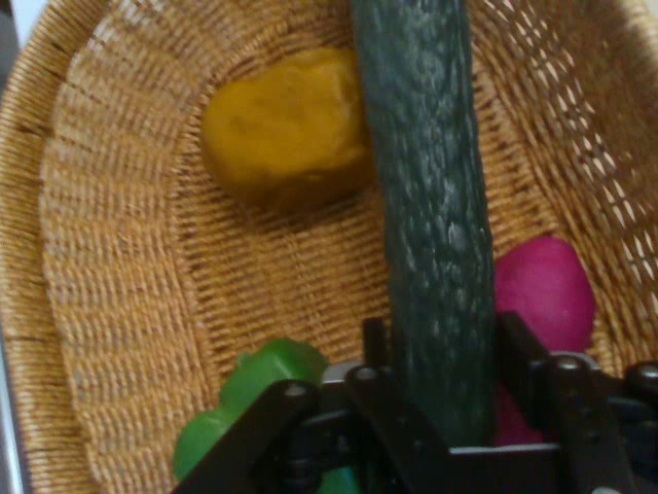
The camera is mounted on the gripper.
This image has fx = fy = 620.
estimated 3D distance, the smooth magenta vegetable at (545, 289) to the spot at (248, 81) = 14 cm
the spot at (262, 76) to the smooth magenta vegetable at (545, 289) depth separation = 5 cm
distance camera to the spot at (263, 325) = 29 cm
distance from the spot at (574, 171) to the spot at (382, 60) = 12 cm
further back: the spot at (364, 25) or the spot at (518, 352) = the spot at (364, 25)
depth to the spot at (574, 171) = 25 cm
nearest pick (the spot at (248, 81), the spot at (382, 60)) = the spot at (382, 60)
